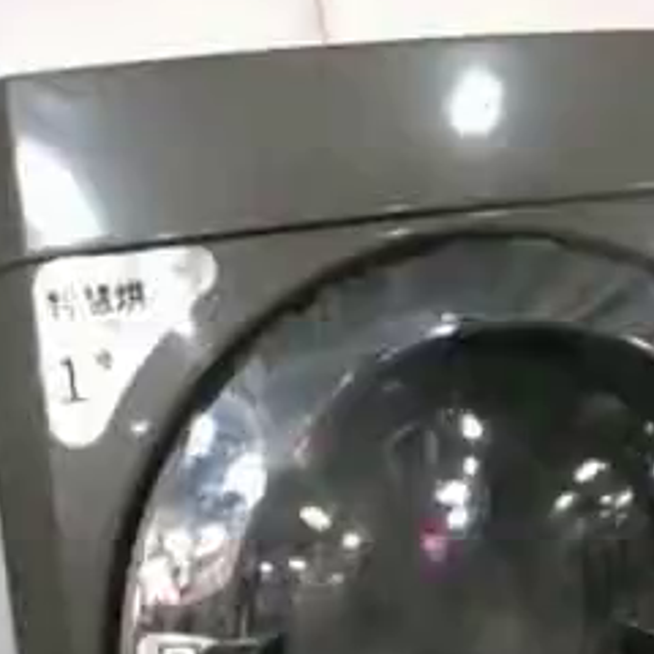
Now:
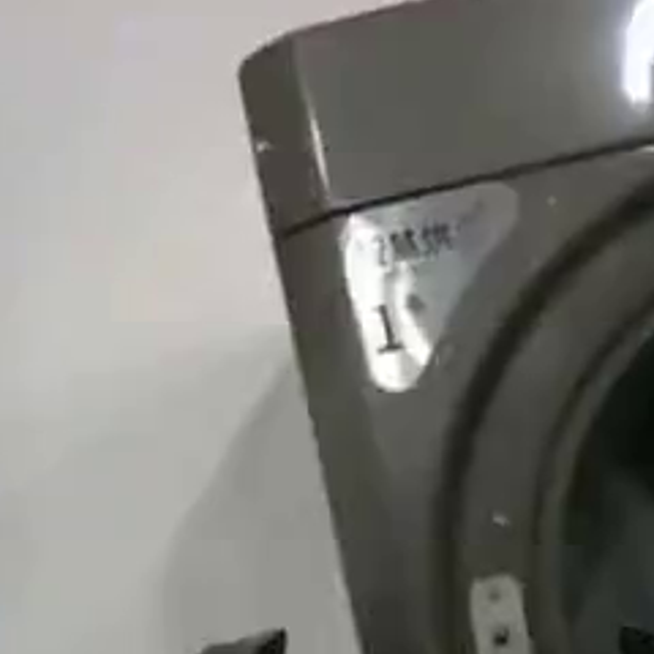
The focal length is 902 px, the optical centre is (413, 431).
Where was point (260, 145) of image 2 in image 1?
out of view
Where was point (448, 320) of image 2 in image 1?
[133, 378]
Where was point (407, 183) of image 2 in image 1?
[106, 240]
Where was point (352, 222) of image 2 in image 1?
[47, 271]
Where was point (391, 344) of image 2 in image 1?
[75, 397]
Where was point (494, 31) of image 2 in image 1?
[209, 102]
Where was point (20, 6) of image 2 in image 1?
out of view
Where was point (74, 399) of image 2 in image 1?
out of view
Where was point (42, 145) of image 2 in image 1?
out of view
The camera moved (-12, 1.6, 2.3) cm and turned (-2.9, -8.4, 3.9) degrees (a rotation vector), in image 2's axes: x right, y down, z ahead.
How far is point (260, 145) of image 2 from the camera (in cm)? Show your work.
Match in image 1: out of view, so can't triangulate
Estimated depth ≈ 60.8 cm
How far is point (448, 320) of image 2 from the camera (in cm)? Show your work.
Match in image 1: (133, 378)
Lens distortion: small
Without the rotation = (133, 378) rotated by (2.9, 8.4, -3.9) degrees = (267, 349)
Shift in x = 267 − 448 = -181 px
Pixels from centre = 267 − 413 = -146 px
Depth = (focal length × move right − pixels from centre × move ahead) ÷ shift = (902 × (-12) − (-146) × 2.3) ÷ (-181) = (-10824 − (-335.8)) ÷ (-181) = -10488.2 ÷ (-181) = 57.9 cm
